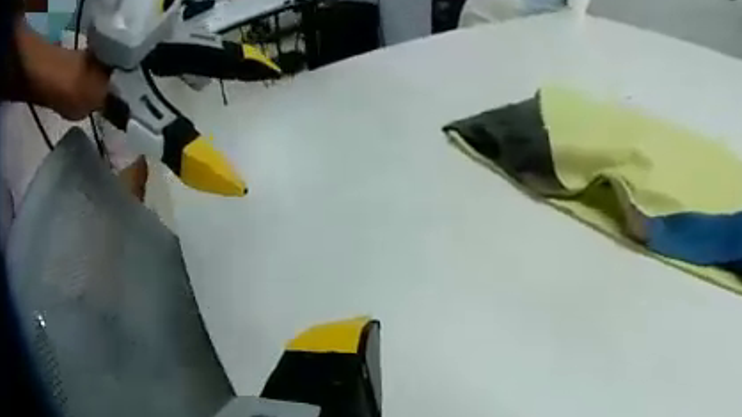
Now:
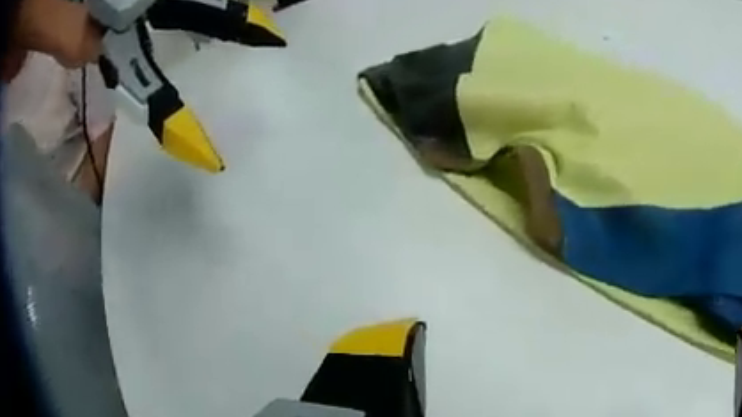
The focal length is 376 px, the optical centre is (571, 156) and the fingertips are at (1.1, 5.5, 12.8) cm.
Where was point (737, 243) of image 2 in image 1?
out of view
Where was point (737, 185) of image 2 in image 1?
out of view
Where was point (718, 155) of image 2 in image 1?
[730, 178]
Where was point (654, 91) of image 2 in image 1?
[681, 137]
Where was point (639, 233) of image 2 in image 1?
[692, 228]
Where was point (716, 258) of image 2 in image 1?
[741, 238]
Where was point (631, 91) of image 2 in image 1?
[667, 138]
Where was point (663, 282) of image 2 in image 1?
[713, 256]
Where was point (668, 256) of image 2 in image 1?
[712, 240]
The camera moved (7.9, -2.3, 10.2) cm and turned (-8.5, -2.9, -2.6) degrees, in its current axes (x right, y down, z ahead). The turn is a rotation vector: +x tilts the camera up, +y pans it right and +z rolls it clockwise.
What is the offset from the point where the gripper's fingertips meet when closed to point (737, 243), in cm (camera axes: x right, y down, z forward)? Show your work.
In image 1: out of view, so can't triangulate
Depth by eye ~ 20.2 cm
Right of the camera ~ 9.7 cm
Down from the camera ~ 5.1 cm
From the fingertips = (right, down, depth) - fingertips = (9.7, 5.1, 20.2) - (1.1, 5.5, 12.8) = (8.6, -0.4, 7.4) cm
Between the fingers? no
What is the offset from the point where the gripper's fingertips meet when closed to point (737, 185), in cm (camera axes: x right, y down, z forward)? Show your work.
In image 1: out of view, so can't triangulate
Depth by eye ~ 25.7 cm
Right of the camera ~ 12.2 cm
Down from the camera ~ 2.1 cm
From the fingertips = (right, down, depth) - fingertips = (12.2, 2.1, 25.7) - (1.1, 5.5, 12.8) = (11.1, -3.4, 12.9) cm
Between the fingers? no
